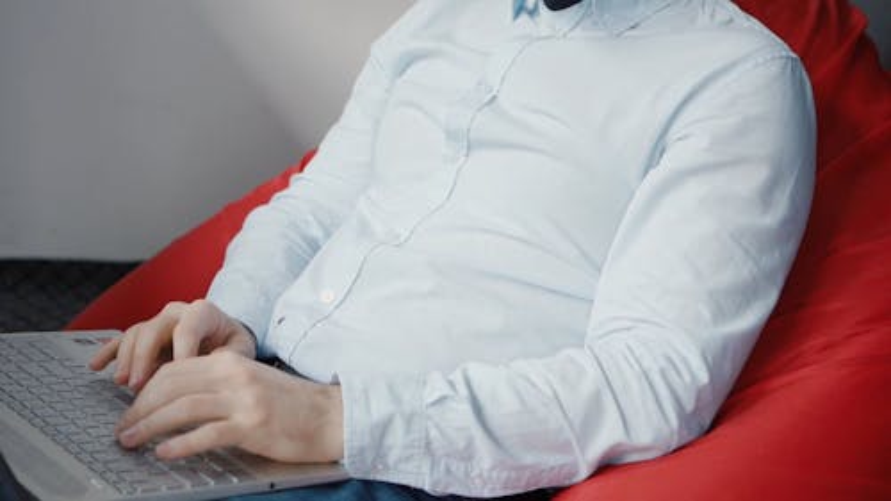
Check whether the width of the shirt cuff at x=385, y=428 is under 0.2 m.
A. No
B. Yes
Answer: B
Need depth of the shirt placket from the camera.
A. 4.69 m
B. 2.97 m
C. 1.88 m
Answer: C
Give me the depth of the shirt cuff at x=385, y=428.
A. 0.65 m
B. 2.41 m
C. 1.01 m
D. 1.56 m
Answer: D
